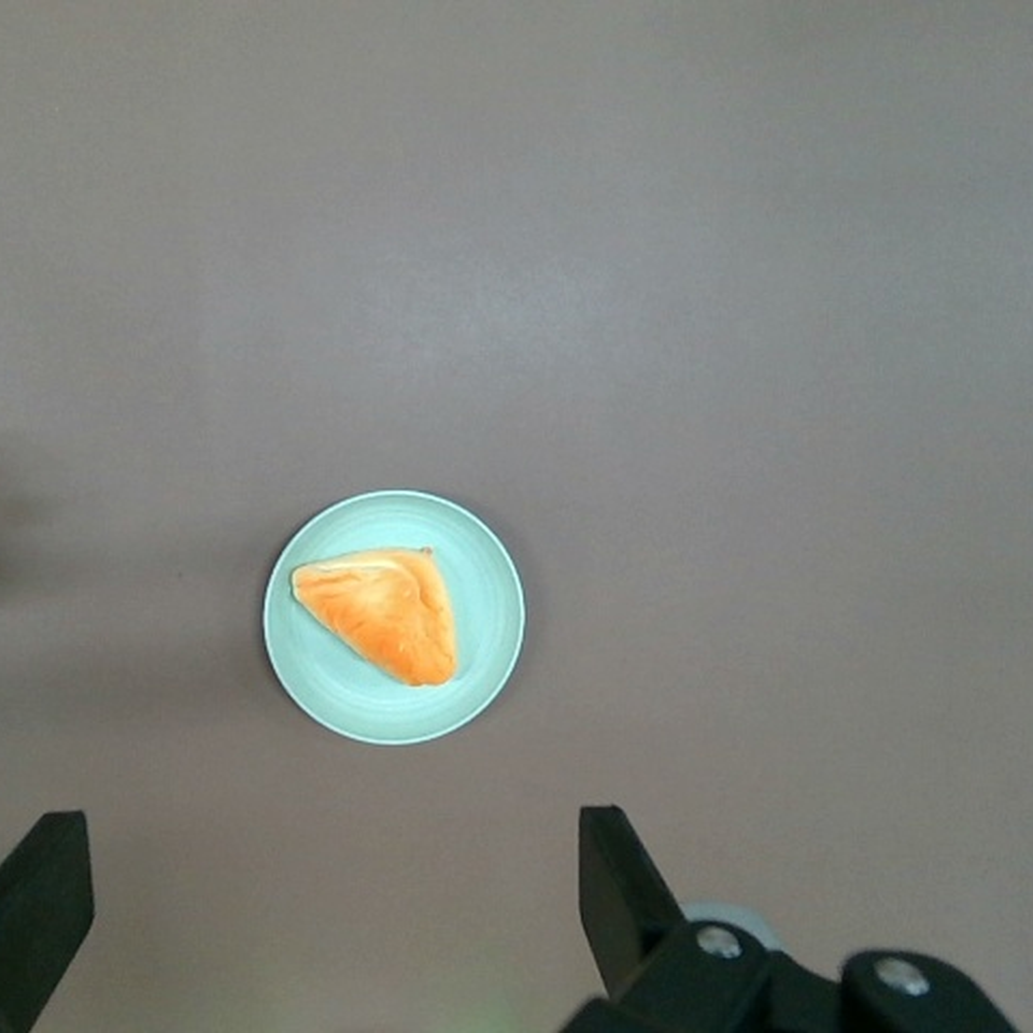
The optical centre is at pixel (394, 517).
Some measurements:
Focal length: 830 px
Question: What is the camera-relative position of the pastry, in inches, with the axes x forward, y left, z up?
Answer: (24.2, 0.4, -2.9)

